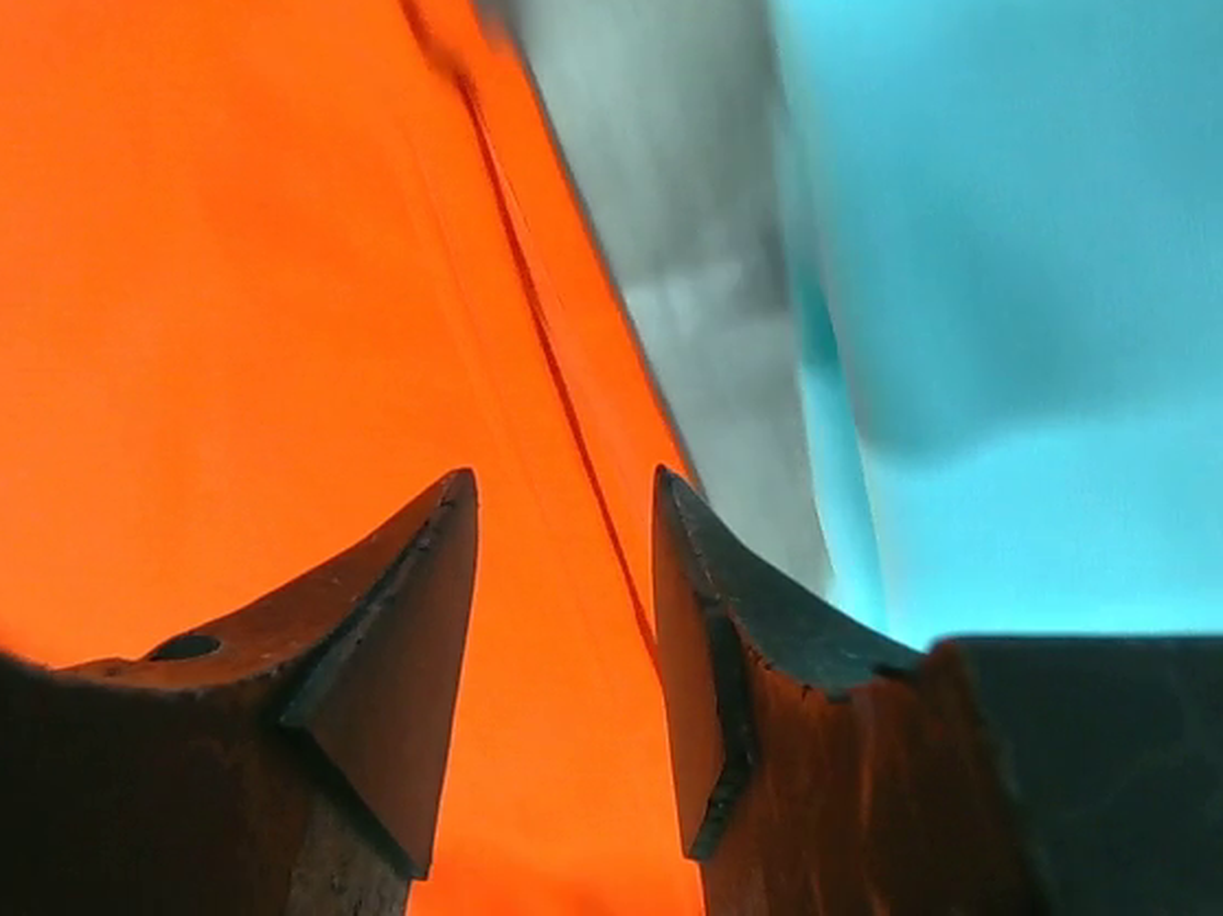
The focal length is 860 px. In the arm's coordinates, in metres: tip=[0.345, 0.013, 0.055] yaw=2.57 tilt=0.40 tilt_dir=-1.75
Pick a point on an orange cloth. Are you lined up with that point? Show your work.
Orange cloth: pixel (235, 264)
Spot straight below the gripper: (601, 373)
Gap right in the picture ≈ -0.079 m
Gap up in the picture ≈ 0.022 m
Picture right, in the arm's axes = (cos(yaw), sin(yaw)) = (cos(2.57), sin(2.57)) = (-0.841, 0.541)
Picture up, in the arm's axes = (-sin(yaw), cos(yaw)) = (-0.541, -0.841)
Move = gap right × picture right + gap up × picture up = -0.079 × (-0.841, 0.541) + 0.022 × (-0.541, -0.841) = (0.055, -0.061) m
Target = tip + move = (0.345, 0.013) + (0.055, -0.061) = (0.400, -0.048) m
Length of the move = √(0.055² + (-0.061)²) = 0.082 m
Lined up (within 0.02 m)? 0.082 ≥ 0.02, so no
